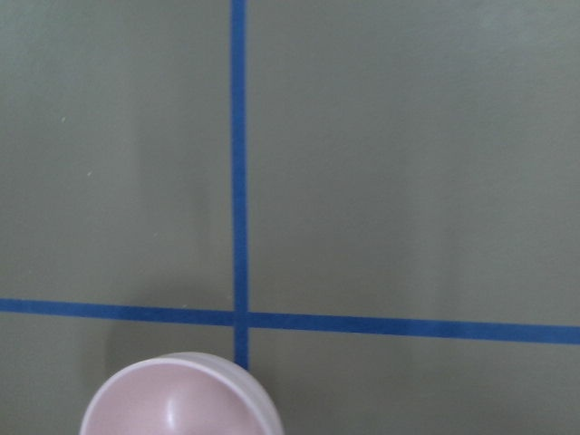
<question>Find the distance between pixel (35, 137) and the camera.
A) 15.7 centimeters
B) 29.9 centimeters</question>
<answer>B</answer>
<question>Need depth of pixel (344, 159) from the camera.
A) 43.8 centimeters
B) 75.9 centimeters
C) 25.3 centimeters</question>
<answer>C</answer>
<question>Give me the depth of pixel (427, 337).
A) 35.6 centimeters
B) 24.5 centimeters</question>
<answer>B</answer>
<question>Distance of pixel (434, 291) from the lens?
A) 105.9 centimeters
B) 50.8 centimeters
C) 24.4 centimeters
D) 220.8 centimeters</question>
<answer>C</answer>
